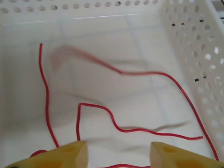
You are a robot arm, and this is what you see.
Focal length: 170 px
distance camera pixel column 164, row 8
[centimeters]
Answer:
25.6cm
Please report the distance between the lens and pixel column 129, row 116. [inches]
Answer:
8.1in
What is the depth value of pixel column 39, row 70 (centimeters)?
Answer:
21.2cm
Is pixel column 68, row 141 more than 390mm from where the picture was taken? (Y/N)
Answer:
N
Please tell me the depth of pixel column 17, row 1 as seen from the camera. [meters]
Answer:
0.207m
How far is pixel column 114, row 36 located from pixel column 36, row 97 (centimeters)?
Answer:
13.4cm
